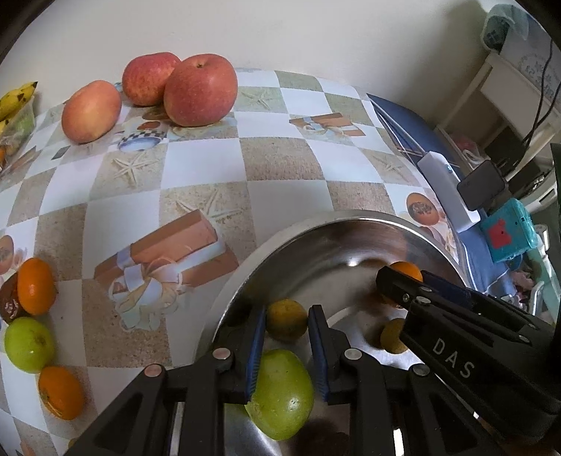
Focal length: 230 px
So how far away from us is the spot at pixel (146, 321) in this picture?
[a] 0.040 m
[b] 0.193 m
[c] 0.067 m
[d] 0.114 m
d
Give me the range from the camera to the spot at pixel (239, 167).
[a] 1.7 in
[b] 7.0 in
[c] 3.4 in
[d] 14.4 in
b
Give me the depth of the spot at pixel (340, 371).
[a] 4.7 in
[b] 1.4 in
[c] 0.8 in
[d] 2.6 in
d
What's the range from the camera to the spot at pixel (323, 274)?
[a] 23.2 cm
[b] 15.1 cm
b
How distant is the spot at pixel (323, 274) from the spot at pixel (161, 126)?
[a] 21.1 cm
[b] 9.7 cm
a
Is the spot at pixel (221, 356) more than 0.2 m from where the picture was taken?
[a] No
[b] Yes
a
